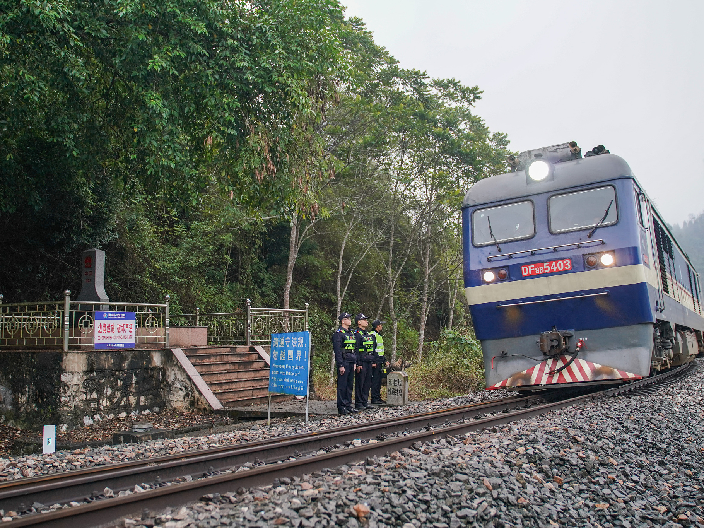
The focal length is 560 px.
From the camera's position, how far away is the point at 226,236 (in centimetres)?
1746

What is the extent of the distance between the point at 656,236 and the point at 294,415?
6701 mm

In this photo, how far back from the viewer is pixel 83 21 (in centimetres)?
823

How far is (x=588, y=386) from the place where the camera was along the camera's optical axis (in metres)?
9.93

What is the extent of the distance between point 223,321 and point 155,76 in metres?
6.70

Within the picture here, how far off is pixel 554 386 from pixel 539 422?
10.8ft

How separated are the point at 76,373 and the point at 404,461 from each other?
657cm

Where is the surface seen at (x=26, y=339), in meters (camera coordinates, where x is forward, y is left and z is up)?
(9.80, 5.73, -1.33)

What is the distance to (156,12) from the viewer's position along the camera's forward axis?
8295 millimetres

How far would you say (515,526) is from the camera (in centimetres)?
362

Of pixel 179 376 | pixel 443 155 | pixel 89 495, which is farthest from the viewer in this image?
pixel 443 155

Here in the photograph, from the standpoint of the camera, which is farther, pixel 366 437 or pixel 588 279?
pixel 588 279

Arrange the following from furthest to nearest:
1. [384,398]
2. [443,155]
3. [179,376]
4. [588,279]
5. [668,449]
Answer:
1. [443,155]
2. [384,398]
3. [179,376]
4. [588,279]
5. [668,449]

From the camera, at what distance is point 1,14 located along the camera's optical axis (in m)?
7.24

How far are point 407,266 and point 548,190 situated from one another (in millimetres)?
18525

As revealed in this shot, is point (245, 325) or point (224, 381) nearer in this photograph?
point (224, 381)

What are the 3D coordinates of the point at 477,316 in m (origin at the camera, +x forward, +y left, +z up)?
(8.73, -1.93, -0.80)

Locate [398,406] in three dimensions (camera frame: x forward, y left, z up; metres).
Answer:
(10.03, -0.82, -2.53)

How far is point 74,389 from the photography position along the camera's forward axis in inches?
353

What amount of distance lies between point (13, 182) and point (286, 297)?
8.57 metres

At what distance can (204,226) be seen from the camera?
17816 mm

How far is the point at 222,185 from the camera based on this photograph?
1073cm

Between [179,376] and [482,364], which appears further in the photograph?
[482,364]
